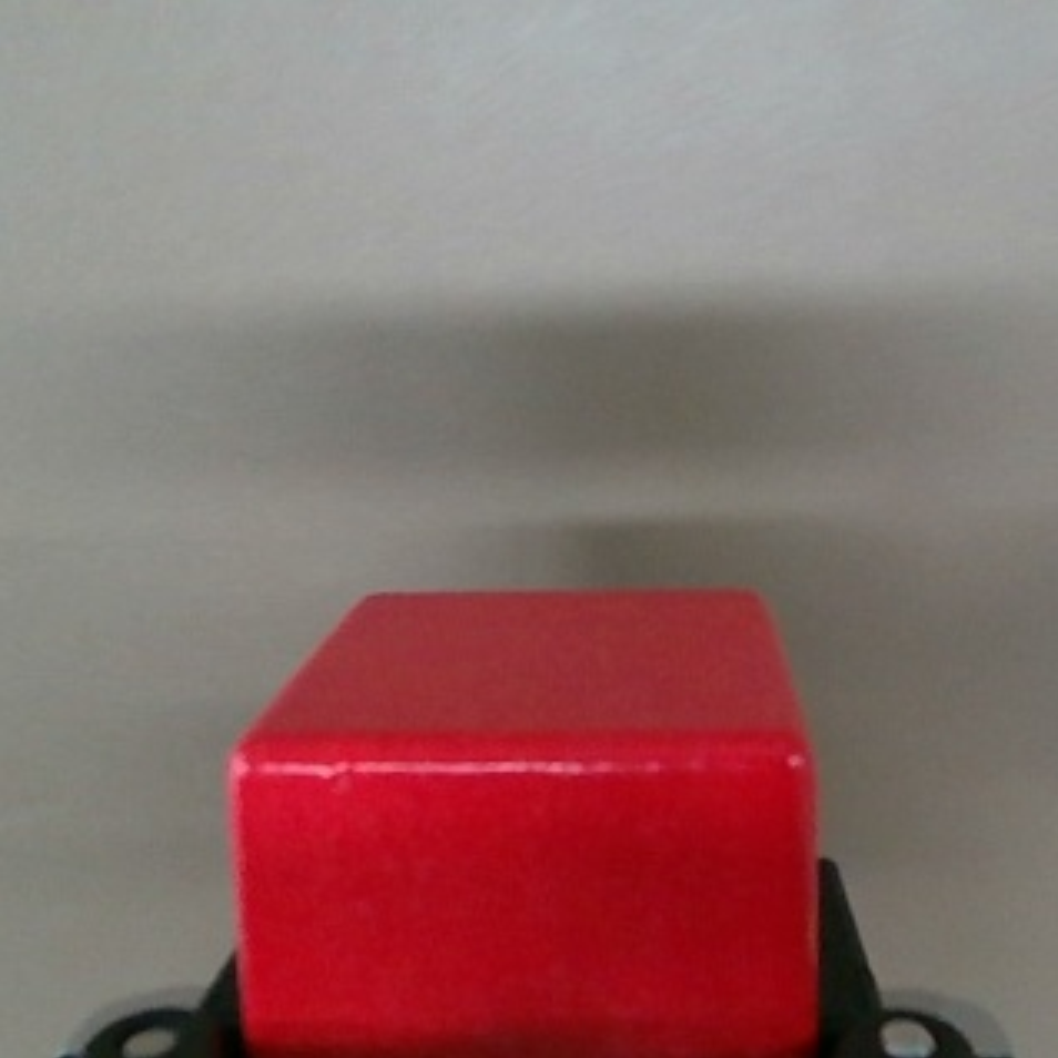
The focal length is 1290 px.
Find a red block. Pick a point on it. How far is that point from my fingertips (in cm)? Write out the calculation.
Where the fingertips would meet: at (561, 924), depth ≈ 16.4 cm
Red block: at (524, 830), depth ≈ 10.8 cm
Forward = object depth - fingertip depth = 10.8 - 16.4 = -5.6 cm
Right of the fingertips ≈ 0.0 cm
Down from the fingertips ≈ -2.9 cm
Total distance = √(forward² + right² + down²) = √((-5.6)² + 0.0² + (-2.9)²) = 6.3 cm
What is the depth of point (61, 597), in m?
0.24
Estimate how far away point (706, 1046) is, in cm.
11.1
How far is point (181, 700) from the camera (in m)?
0.25
